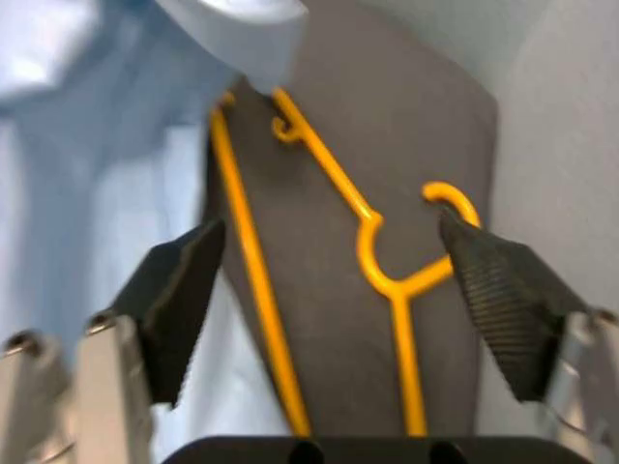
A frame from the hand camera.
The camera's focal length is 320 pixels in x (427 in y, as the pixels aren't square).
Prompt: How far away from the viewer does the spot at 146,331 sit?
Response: ~7.6cm

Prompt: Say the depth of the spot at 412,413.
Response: ~23.7cm

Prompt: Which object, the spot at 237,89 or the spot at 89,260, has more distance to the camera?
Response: the spot at 237,89

